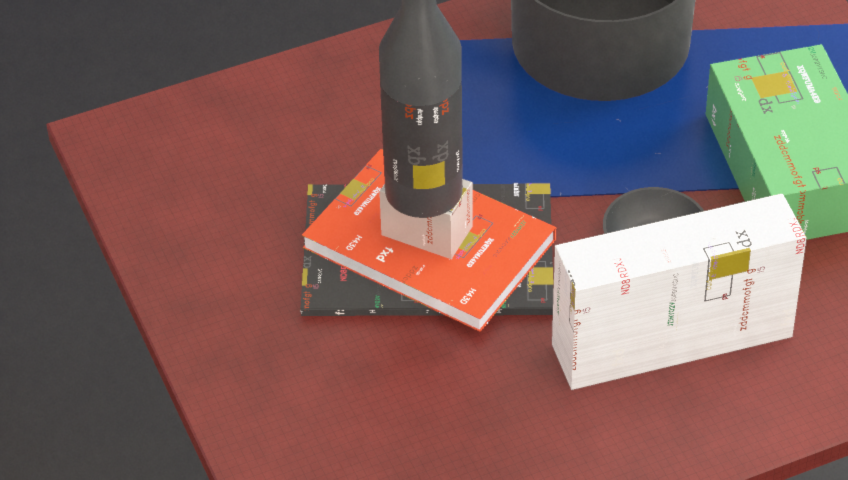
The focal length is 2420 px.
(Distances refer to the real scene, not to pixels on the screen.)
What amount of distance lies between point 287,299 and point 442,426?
22.2cm

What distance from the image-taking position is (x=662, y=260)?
222.8cm

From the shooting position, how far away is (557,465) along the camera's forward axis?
2249 mm

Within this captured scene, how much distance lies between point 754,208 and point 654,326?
0.145m

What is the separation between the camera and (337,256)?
2403 mm

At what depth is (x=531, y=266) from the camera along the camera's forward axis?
2.401m

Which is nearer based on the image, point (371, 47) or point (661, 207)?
point (661, 207)

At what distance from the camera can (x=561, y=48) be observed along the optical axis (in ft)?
8.314

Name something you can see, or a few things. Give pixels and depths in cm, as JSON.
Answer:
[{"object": "book", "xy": [425, 273], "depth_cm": 237.3}]

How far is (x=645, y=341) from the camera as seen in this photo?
2288 mm

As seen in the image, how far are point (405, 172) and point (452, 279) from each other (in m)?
0.134

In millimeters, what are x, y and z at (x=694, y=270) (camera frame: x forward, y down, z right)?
(2233, 28, 249)

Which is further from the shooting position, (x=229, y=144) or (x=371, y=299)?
(x=229, y=144)

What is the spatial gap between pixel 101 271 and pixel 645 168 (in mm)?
1017

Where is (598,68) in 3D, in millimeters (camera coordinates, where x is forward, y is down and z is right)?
(2539, -180, 183)

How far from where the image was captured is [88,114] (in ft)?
8.460

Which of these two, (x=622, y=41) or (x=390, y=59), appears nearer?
(x=390, y=59)

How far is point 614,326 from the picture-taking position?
225.8 cm
